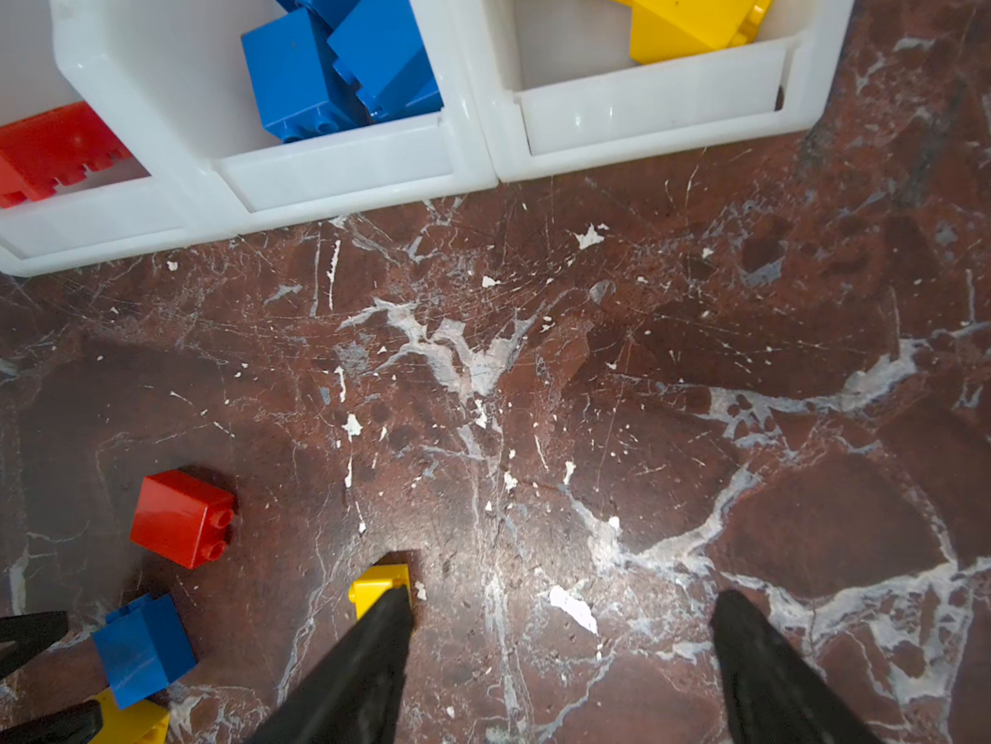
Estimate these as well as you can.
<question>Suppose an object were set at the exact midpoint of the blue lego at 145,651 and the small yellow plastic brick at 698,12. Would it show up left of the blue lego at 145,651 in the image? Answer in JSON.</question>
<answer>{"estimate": "no"}</answer>
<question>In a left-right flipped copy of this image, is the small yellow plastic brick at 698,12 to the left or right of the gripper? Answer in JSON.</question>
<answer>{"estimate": "left"}</answer>
